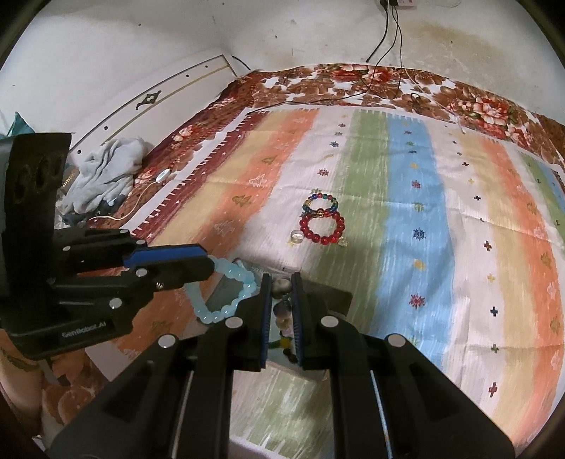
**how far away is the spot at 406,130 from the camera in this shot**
48.6 cm

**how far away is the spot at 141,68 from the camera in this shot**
62.7 cm

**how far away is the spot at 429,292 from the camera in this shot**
22.8 cm

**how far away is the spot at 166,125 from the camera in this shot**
79.2 cm

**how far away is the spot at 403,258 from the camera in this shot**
27.5 cm

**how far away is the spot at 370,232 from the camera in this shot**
31.7 cm

